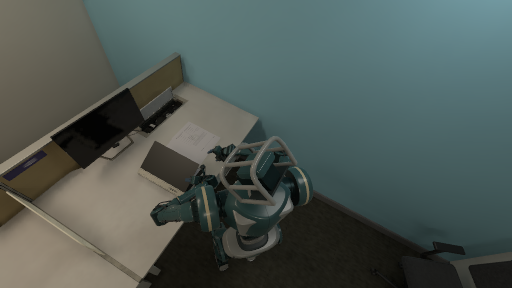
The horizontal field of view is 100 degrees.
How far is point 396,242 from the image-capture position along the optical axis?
2.202m

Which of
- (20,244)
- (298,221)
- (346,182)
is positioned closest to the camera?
(20,244)

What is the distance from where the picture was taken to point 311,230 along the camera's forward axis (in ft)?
6.999

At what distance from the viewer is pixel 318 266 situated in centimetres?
195.2

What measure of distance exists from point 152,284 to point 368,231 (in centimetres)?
205.6

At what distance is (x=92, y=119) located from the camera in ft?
3.986

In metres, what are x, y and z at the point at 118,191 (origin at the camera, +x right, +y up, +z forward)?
(-0.854, -0.295, 1.335)

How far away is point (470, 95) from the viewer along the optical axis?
1.078m

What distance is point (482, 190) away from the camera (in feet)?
4.608

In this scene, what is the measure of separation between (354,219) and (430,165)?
1.060m

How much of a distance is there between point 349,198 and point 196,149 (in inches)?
60.41

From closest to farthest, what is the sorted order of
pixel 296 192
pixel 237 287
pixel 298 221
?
pixel 296 192 → pixel 237 287 → pixel 298 221

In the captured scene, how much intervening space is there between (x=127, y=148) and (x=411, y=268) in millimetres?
2271

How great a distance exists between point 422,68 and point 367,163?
0.808 meters

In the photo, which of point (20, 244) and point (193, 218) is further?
point (20, 244)

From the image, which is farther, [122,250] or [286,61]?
[286,61]

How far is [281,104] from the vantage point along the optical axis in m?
1.679

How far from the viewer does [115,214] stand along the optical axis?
125.6 cm

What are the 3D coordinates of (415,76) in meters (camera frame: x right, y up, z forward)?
(0.839, 0.355, 1.131)

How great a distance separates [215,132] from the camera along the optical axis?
1721 millimetres

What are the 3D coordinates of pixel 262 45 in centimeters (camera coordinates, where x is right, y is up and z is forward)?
(4.3, 64.5, 140.8)

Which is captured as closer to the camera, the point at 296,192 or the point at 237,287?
the point at 296,192

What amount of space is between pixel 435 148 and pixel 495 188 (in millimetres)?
455
